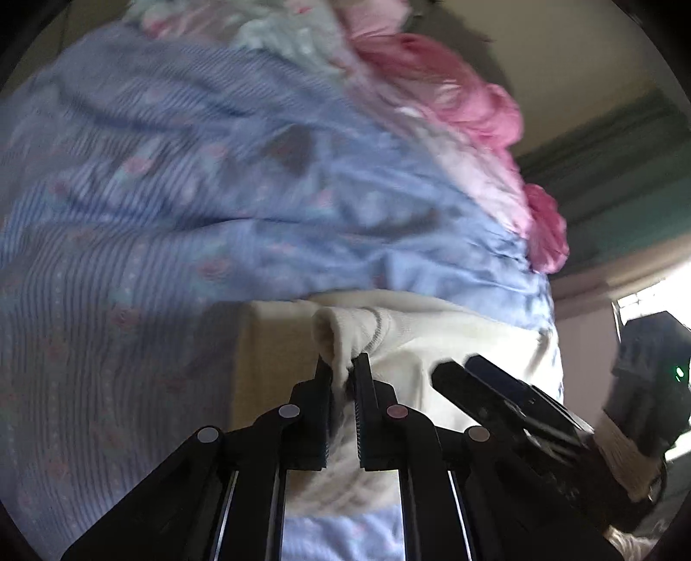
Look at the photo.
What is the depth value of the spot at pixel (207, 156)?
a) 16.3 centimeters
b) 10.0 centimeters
a
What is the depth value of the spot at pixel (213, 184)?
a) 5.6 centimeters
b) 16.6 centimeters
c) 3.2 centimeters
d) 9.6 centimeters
b
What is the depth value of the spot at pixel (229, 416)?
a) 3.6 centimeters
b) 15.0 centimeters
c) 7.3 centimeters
b
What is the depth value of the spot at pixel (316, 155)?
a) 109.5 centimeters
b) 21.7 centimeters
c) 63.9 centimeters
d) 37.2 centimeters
b
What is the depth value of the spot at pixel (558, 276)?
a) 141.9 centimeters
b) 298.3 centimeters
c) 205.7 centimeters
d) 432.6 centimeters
a
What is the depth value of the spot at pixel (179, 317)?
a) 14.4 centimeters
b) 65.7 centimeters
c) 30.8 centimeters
a
